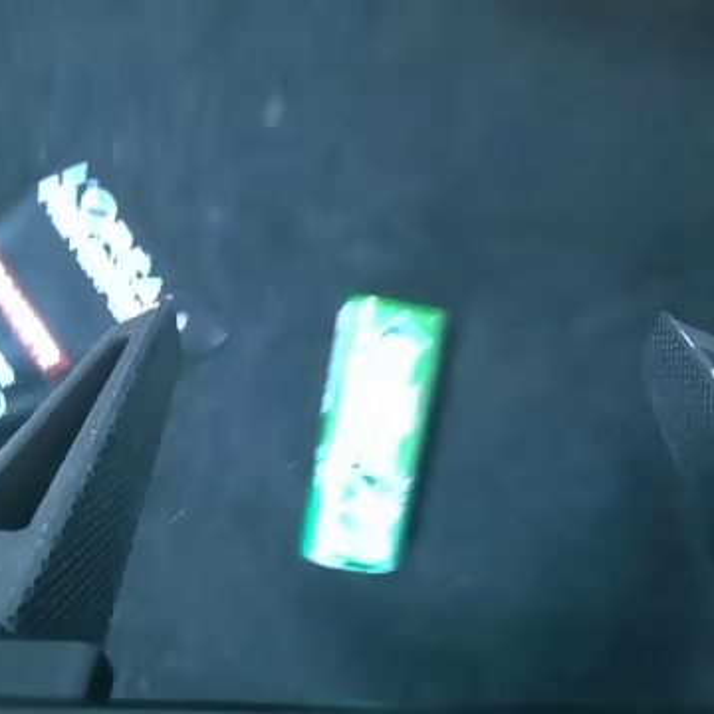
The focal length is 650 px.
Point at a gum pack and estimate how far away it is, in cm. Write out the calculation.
Pixel: (375, 431)
Edge pixels: (348, 569), (396, 300)
Size in the image = sqrt((396 - 348)^2 + (569 - 300)^2) = 273 px
Real size: about 8.5 cm
Depth = focal length * real size / size in the image = 650 * 8.5 / 273 = 20.2 cm
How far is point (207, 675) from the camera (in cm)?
22.8
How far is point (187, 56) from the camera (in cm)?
19.9
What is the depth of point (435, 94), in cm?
19.7
